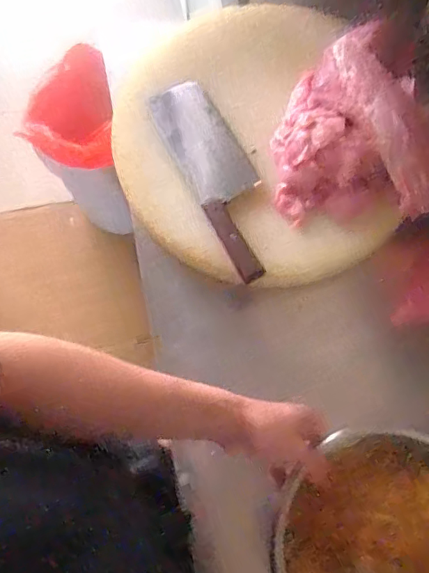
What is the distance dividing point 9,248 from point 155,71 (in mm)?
960

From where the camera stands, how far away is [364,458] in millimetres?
505

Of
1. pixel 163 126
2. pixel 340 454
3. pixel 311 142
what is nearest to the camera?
pixel 340 454

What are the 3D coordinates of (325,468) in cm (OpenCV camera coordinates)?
(11.2, 18.4, 49.6)

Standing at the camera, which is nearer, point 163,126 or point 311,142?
point 311,142

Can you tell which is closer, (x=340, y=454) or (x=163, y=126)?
(x=340, y=454)

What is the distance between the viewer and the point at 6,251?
4.912 feet

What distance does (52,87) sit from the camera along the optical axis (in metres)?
1.206

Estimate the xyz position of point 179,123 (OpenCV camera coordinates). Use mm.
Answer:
(-46, -216, 670)

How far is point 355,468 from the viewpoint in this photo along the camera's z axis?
19.88 inches

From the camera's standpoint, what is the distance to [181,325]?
2.133 feet

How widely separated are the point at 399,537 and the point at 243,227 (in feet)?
1.283

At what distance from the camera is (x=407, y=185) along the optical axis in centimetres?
60.0

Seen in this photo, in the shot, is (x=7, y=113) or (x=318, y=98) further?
(x=7, y=113)

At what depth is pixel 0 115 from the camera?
158.0cm

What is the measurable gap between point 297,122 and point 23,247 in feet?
3.631

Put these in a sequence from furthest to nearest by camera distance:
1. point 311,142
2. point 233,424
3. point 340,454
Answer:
1. point 311,142
2. point 340,454
3. point 233,424

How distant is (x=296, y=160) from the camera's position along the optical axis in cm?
60.7

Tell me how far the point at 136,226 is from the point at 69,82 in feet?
2.399

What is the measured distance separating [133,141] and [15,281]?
97.4cm

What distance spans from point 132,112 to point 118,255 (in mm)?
783

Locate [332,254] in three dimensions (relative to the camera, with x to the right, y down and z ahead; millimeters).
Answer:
(152, -41, 637)

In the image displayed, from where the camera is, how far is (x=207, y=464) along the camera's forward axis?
1.919 feet
